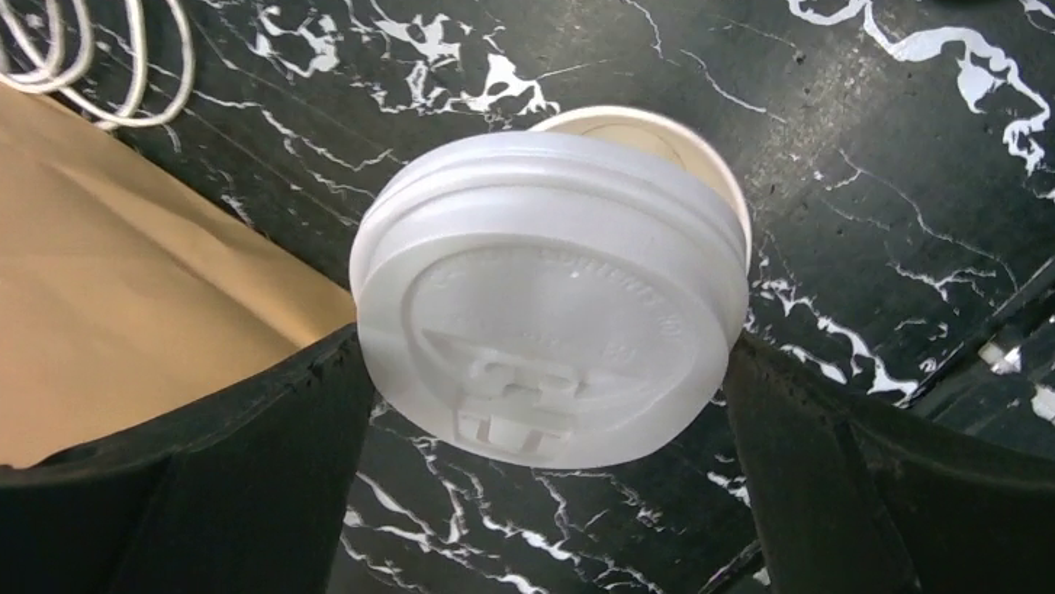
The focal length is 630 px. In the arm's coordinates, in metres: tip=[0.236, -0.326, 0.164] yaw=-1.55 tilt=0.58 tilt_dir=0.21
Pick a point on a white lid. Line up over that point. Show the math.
White lid: at (546, 267)
Where the gripper would land: (549, 326)
Error right in the image ≈ 0.005 m
Error up in the image ≈ 0.026 m
Image right, in the arm's axes = (cos(yaw), sin(yaw)) = (cos(-1.55), sin(-1.55)) = (0.021, -1.000)
Image up, in the arm's axes = (-sin(yaw), cos(yaw)) = (1.000, 0.021)
Move = error right · image right + error up · image up = 0.005 · (0.021, -1.000) + 0.026 · (1.000, 0.021) = (0.026, -0.004) m
Target = tip + move = (0.236, -0.326) + (0.026, -0.004) = (0.262, -0.330) m
Length of the move = √(0.026² + (-0.004)²) = 0.026 m
Lined up already (within 0.02 m)? 0.026 ≥ 0.02, so no
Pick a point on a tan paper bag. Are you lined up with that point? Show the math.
Tan paper bag: at (132, 302)
Where the gripper would land: (549, 326)
Error right in the image ≈ -0.161 m
Error up in the image ≈ -0.024 m (measured in the arm's xy plane; from this camera angle, the point appears above the landing spot)
Image right, in the arm's axes = (cos(yaw), sin(yaw)) = (cos(-1.55), sin(-1.55)) = (0.021, -1.000)
Image up, in the arm's axes = (-sin(yaw), cos(yaw)) = (1.000, 0.021)
Move = error right · image right + error up · image up = -0.161 · (0.021, -1.000) + (-0.024) · (1.000, 0.021) = (-0.027, 0.160) m
Target = tip + move = (0.236, -0.326) + (-0.027, 0.160) = (0.209, -0.166) m
Length of the move = √((-0.027)² + 0.160²) = 0.162 m
Lined up (within 0.02 m)? 0.162 ≥ 0.02, so no
